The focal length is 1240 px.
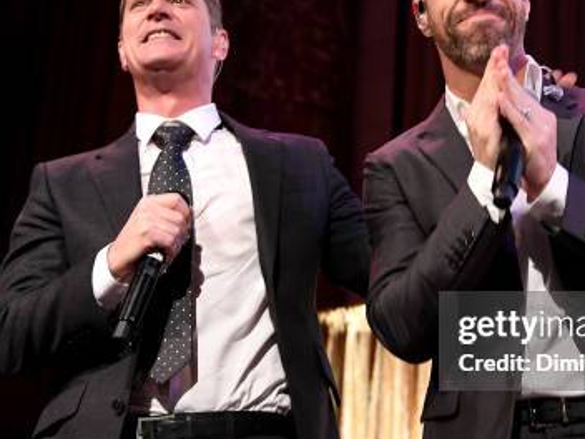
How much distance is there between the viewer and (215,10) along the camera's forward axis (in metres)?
2.43

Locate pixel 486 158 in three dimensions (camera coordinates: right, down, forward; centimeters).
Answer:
(27, -8, 172)

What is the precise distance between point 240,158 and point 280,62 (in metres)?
3.59

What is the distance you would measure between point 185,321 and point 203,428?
0.59ft

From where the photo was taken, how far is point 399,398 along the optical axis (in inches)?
203

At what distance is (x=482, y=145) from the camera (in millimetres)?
1711

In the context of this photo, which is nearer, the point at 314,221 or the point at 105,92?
the point at 314,221

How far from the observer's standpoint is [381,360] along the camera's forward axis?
5293mm

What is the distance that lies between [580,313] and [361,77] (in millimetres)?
3854

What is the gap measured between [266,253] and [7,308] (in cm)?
43

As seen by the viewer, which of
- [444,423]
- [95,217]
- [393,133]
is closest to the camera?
[444,423]

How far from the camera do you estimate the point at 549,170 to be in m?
1.70

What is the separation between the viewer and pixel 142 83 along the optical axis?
2317 millimetres

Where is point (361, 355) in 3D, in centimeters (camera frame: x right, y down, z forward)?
(30, 59, 540)

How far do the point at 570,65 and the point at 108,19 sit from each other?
2776 millimetres

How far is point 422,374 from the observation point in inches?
202

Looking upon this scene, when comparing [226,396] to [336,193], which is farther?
[336,193]

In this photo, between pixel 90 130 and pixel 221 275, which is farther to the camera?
pixel 90 130

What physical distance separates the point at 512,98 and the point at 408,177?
31 centimetres

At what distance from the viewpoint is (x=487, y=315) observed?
180 cm

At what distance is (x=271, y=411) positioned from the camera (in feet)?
6.38

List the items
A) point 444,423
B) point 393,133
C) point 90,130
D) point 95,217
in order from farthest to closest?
point 90,130 > point 393,133 > point 95,217 > point 444,423

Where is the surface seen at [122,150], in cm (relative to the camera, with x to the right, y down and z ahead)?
(-30, -12, 224)
